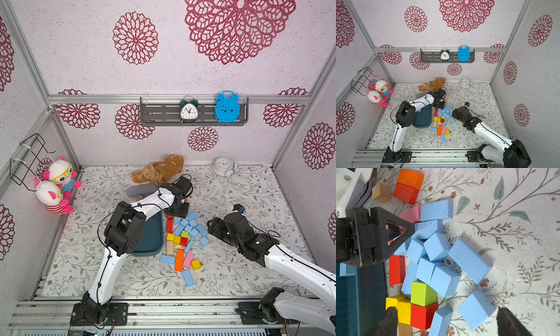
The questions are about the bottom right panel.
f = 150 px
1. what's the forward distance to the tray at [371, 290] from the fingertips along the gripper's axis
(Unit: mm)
127 millimeters
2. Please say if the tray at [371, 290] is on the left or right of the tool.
left
